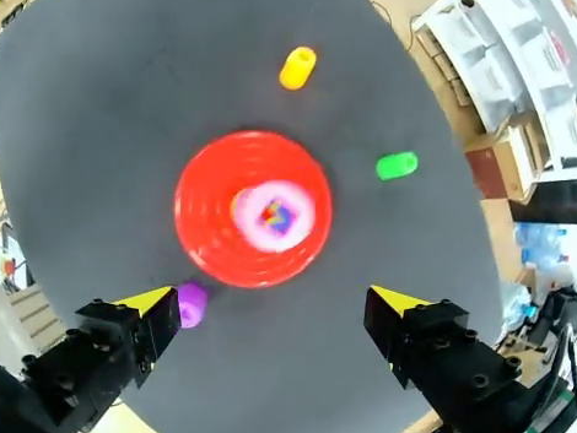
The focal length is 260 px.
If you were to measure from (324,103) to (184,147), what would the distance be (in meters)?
0.175

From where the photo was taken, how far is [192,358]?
0.922 feet

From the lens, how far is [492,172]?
3.323 feet

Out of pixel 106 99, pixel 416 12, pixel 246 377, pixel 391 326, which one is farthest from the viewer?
pixel 416 12

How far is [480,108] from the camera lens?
109.6 cm

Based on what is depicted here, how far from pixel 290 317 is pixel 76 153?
13.28 inches

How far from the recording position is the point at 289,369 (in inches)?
12.04

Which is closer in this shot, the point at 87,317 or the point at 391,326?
the point at 87,317

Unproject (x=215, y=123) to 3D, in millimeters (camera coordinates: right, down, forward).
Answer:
(-82, -105, 272)

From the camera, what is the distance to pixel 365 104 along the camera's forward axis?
30.6 cm

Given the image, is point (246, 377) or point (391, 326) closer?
point (391, 326)

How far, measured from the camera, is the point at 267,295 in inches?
11.57

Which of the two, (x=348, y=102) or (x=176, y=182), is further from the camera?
(x=348, y=102)

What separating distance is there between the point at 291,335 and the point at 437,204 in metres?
0.272

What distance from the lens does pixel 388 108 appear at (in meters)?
0.313

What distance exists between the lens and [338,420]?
0.330 metres

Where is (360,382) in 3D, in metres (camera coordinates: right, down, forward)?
(0.111, 0.256, 0.329)

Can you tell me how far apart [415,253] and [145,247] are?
1.140 feet

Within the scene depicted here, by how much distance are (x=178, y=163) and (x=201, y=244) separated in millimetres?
94

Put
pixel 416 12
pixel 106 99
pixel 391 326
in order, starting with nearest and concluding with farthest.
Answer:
pixel 391 326
pixel 106 99
pixel 416 12

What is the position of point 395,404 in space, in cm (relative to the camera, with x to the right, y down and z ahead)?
(19.7, 34.6, 35.2)

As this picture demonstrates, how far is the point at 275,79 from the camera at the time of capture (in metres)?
0.282

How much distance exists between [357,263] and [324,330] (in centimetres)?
9.7
